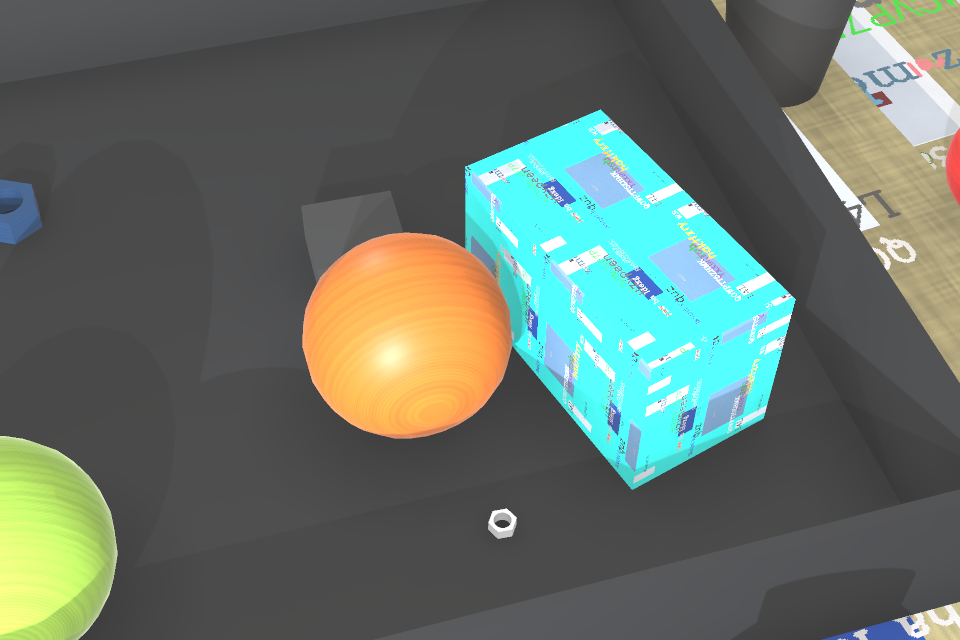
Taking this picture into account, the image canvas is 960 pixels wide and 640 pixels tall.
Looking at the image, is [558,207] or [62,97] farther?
[62,97]

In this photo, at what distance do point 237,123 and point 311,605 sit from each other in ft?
0.887

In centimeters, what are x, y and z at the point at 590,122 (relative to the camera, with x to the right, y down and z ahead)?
(4.5, -8.1, 58.5)

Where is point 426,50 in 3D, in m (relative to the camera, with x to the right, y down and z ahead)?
(-0.028, -0.139, 0.733)

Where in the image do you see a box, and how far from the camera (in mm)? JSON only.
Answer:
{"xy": [626, 295], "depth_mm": 523}

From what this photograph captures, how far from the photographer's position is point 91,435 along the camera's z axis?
0.572 metres

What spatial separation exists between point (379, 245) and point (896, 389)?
0.203 m

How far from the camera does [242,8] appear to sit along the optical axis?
2.364 ft

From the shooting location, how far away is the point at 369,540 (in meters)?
0.541

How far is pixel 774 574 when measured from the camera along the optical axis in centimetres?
46.8

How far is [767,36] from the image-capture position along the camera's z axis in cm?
67.4

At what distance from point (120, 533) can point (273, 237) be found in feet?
0.534

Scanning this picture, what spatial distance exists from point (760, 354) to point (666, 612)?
0.119m

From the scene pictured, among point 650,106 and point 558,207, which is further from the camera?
point 650,106

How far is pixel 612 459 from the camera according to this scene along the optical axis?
561 mm

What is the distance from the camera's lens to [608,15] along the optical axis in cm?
75.3

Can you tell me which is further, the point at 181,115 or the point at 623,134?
the point at 181,115

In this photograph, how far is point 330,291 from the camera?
529 millimetres
